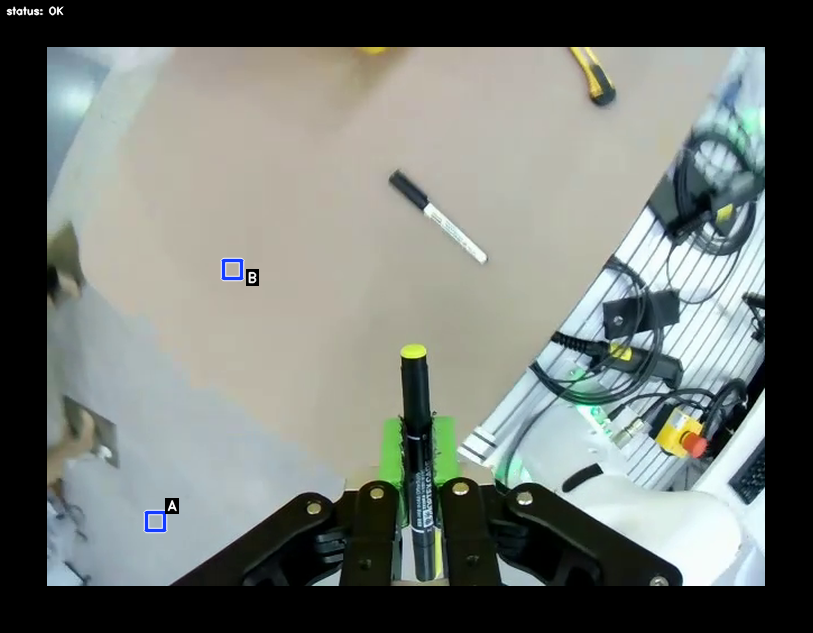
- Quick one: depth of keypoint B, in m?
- Around 0.452 m
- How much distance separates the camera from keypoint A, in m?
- Around 1.673 m
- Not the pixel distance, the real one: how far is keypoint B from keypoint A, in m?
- Around 1.999 m
